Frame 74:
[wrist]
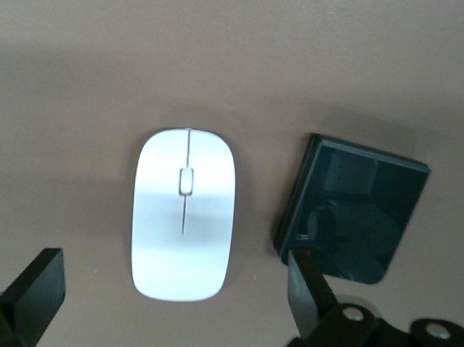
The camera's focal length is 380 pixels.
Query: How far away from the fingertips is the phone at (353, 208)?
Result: 11.5 centimeters.
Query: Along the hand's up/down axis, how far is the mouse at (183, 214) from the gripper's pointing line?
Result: Up: 1.1 centimeters.
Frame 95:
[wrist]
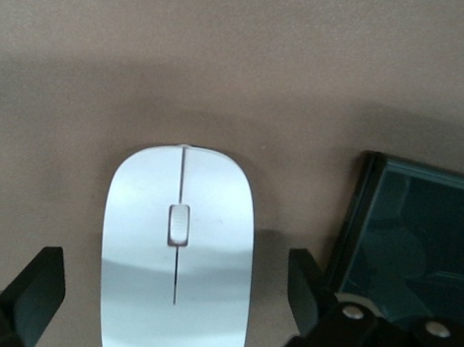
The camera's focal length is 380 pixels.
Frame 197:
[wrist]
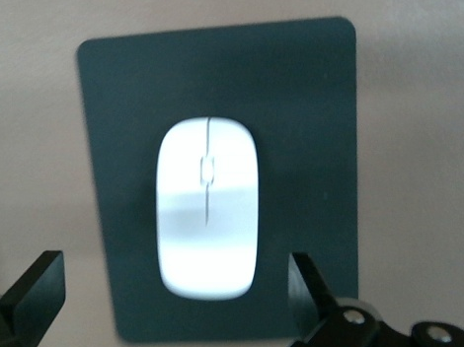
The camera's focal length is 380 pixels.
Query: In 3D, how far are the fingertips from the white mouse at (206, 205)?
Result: 5.2 centimeters.
